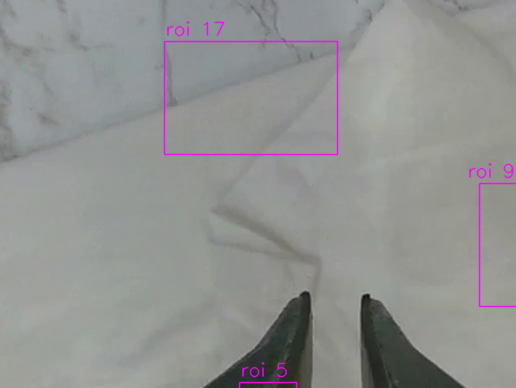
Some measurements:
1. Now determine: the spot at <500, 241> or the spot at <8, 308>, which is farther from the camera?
spot at <8, 308>
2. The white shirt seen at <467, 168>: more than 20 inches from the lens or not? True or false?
False.
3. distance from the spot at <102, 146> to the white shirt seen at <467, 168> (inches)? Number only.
5.7
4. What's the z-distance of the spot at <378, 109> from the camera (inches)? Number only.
8.9
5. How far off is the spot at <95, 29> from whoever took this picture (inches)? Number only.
9.8
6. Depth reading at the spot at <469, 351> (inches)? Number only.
8.7
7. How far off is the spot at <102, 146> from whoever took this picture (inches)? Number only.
9.8
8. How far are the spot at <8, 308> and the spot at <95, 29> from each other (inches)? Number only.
4.7
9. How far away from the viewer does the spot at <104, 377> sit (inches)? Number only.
9.8
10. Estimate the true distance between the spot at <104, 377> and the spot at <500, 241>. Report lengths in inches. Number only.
6.6
